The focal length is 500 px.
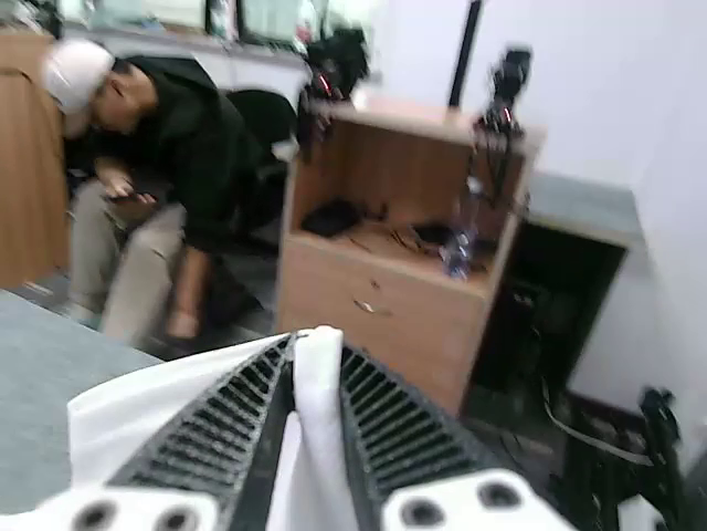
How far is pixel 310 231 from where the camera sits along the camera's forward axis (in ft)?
3.861

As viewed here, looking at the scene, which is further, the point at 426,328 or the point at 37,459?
the point at 426,328

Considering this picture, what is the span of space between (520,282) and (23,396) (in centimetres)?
109.5

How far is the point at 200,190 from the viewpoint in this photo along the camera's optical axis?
130.0 centimetres

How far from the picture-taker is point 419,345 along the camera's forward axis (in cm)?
109.2

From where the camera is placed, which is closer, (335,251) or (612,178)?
(335,251)

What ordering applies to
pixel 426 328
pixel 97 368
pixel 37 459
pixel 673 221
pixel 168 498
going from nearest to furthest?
pixel 168 498
pixel 37 459
pixel 97 368
pixel 426 328
pixel 673 221

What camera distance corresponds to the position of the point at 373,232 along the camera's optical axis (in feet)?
4.004

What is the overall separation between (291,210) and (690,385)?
109.9cm

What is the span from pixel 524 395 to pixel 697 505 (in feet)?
1.891

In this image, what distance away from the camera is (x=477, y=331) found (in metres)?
1.031

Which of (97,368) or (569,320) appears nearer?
(97,368)

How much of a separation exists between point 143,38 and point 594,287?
1.719 m

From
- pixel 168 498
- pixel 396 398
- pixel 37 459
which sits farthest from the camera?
pixel 37 459

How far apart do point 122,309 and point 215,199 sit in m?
0.371

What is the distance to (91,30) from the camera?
1.885 meters

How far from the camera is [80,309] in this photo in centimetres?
156.6

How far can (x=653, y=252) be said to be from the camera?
4.103 ft

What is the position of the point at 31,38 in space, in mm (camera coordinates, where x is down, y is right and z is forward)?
(-660, -946, 1502)

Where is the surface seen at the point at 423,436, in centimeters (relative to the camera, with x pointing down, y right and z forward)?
(3.2, 1.4, 9.1)

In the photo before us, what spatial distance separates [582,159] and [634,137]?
0.126m

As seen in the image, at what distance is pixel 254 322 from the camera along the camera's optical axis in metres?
1.728

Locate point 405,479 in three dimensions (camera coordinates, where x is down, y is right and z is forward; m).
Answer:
(0.036, 0.010, 0.083)
